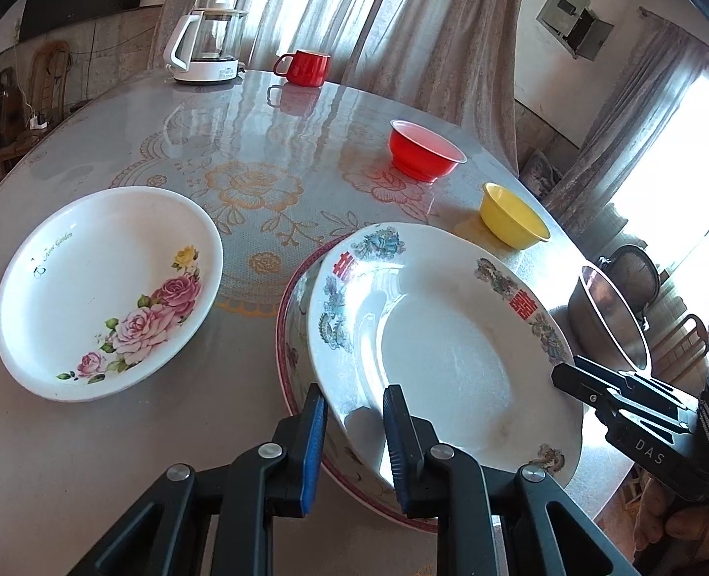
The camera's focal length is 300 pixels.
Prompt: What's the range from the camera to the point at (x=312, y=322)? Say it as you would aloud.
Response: thirteen centimetres

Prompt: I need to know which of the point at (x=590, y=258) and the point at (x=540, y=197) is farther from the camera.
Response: the point at (x=540, y=197)

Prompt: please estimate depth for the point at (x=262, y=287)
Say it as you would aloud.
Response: nineteen centimetres

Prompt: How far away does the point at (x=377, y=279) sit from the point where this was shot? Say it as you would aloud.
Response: nineteen centimetres

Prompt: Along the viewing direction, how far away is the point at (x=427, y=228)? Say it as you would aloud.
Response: twenty-one centimetres

